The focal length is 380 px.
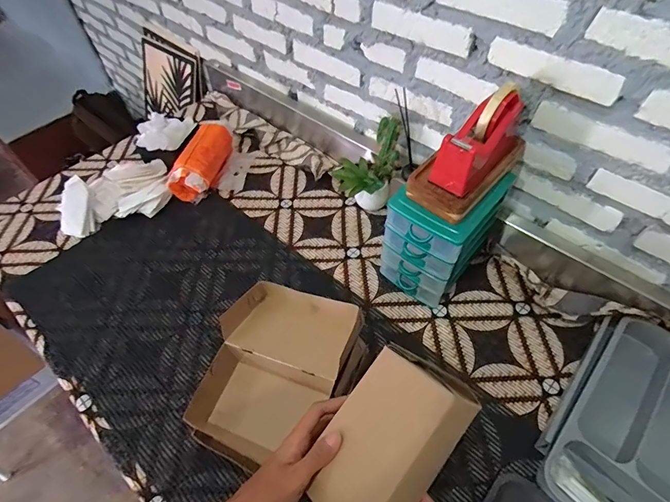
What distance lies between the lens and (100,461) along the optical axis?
1.270 meters

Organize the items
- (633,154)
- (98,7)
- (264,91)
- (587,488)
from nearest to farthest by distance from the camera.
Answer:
(587,488)
(633,154)
(264,91)
(98,7)

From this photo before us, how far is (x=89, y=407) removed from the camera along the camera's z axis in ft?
1.987

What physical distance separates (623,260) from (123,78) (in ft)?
5.751

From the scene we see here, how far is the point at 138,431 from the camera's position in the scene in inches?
23.01

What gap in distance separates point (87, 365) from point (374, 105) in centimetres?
73.5

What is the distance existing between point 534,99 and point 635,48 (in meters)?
0.133

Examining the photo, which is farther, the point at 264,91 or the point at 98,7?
the point at 98,7

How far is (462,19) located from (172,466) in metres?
0.791

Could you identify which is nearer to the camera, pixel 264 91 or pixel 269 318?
pixel 269 318

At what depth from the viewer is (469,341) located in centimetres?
67.1

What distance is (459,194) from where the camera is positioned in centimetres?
54.5

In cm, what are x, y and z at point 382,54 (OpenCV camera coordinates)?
(8.8, -36.9, 70.7)

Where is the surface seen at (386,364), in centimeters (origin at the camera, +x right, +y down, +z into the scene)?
(5.5, 12.0, 39.8)

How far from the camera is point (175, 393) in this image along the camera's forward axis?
2.044ft

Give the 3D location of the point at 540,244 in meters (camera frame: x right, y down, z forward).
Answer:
(0.394, -0.012, 0.726)

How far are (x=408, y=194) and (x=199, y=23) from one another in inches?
34.02

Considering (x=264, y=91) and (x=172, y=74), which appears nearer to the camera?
(x=264, y=91)

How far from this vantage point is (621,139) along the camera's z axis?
0.525m

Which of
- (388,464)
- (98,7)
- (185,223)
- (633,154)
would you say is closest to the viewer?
(388,464)

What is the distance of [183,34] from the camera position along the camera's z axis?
1.098 m

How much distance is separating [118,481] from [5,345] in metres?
0.669

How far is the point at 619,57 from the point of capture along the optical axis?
47.2cm
